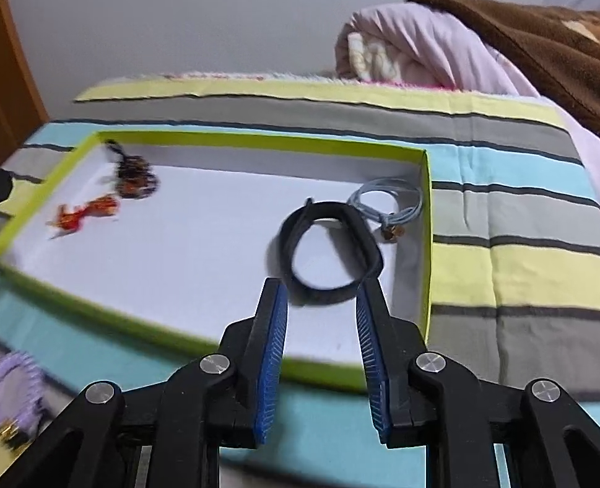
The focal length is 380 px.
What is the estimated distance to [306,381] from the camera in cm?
17.3

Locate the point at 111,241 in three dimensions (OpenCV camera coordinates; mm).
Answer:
(-133, 2, 247)

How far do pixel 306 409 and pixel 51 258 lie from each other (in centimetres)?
20.9

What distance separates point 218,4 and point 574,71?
1083 mm

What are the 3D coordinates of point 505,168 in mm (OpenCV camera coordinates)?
(157, -54, 257)

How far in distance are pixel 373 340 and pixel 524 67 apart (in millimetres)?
525

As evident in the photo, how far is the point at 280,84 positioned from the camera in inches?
14.76

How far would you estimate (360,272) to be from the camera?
215mm

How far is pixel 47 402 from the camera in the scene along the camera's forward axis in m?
0.171

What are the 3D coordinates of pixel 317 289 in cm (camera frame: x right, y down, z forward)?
(0.9, 2.3, 19.4)

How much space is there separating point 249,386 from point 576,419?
69 millimetres

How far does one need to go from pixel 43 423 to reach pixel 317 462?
5.88 inches

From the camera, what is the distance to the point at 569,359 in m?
0.158

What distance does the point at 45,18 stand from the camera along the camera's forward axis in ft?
3.017

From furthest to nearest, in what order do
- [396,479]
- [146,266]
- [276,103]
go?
1. [276,103]
2. [146,266]
3. [396,479]

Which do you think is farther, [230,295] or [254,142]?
[254,142]

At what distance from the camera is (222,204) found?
0.263 meters

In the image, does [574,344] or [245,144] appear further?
[245,144]

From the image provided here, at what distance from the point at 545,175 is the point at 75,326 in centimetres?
34.8

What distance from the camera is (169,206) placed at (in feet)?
0.872

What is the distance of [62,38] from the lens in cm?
99.3

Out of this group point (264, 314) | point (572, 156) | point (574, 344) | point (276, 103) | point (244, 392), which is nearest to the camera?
point (244, 392)

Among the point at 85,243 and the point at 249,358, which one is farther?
the point at 85,243
